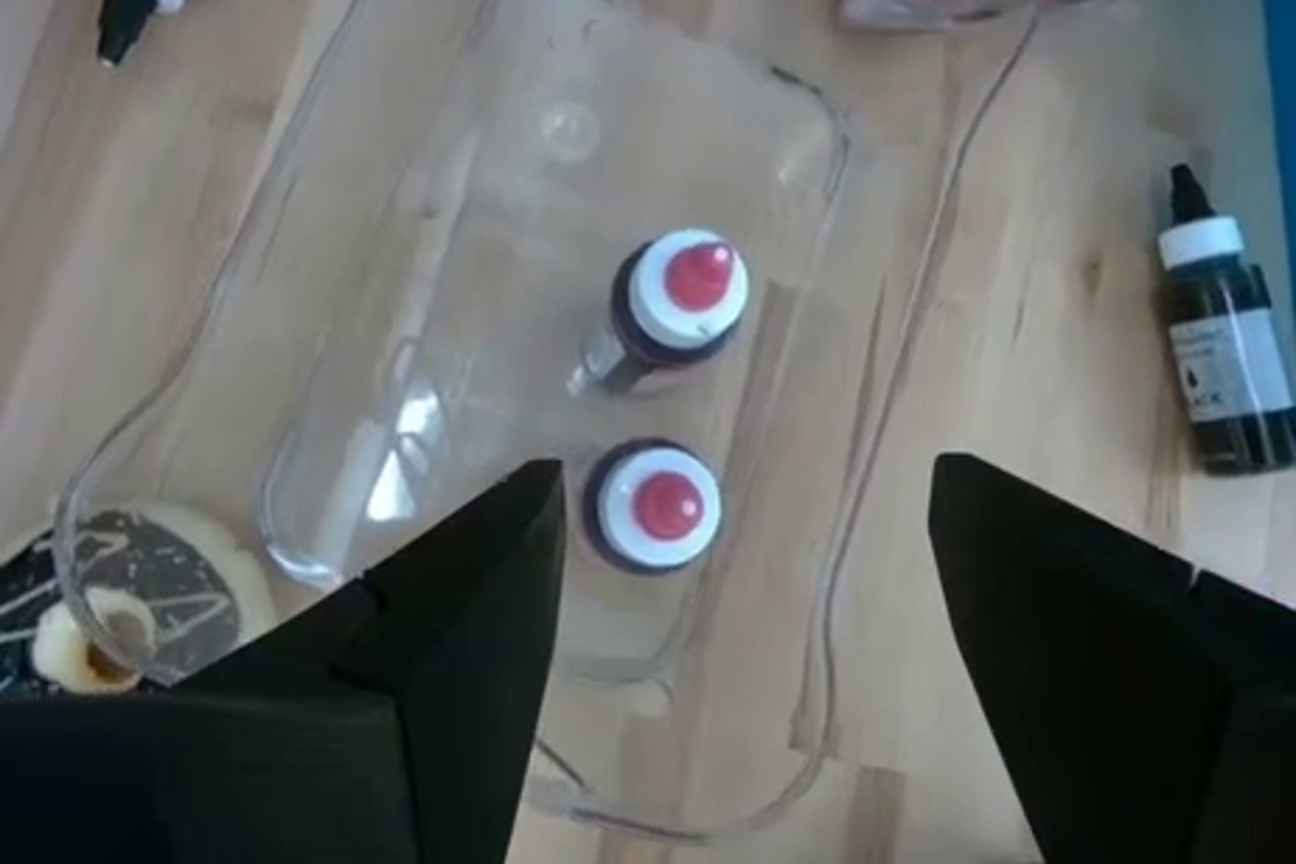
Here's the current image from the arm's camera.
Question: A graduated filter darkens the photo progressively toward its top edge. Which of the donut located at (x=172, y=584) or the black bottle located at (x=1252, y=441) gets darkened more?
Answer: The black bottle.

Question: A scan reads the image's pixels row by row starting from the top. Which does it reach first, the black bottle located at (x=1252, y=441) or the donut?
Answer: The black bottle.

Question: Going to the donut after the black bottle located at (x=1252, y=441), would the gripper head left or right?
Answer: Left.

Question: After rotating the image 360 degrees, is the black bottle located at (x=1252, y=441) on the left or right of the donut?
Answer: Right.

